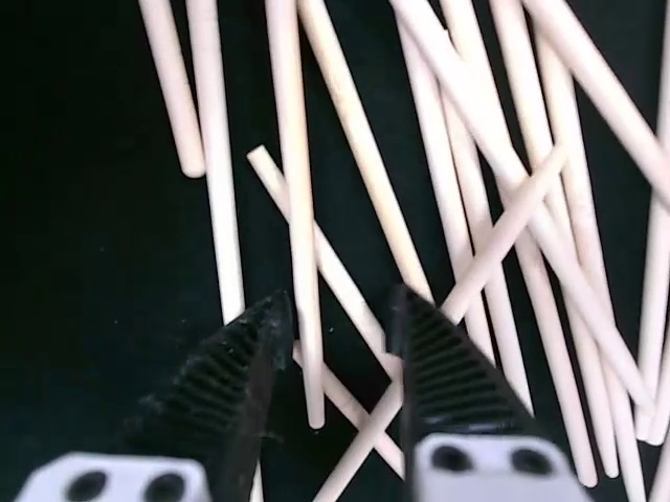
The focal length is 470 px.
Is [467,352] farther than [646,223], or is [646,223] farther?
[646,223]

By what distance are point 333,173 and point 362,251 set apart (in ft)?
0.073

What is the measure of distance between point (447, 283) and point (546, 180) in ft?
0.118

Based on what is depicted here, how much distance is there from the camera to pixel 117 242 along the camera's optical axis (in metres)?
0.118

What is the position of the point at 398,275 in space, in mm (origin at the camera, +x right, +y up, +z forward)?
(19, -8, 127)

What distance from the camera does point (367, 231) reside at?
0.122 m

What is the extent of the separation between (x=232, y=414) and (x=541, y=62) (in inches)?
4.03

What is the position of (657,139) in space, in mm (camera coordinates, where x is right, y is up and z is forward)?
(82, 26, 118)

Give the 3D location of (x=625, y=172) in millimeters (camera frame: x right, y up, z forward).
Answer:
(75, 19, 121)

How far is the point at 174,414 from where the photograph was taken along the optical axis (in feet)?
0.294

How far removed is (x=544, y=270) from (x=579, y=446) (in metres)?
0.064

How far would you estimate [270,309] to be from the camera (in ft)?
0.390

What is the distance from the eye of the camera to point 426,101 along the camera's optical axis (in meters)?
0.110

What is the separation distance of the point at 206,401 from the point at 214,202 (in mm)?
46

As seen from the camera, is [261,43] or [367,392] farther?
[367,392]

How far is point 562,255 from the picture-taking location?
0.408 ft

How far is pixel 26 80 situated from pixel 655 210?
0.508 ft

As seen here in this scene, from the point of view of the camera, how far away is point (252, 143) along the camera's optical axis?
0.111 m

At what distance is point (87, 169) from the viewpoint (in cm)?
11.1

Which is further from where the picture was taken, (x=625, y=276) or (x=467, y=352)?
(x=625, y=276)

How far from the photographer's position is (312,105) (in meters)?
0.110
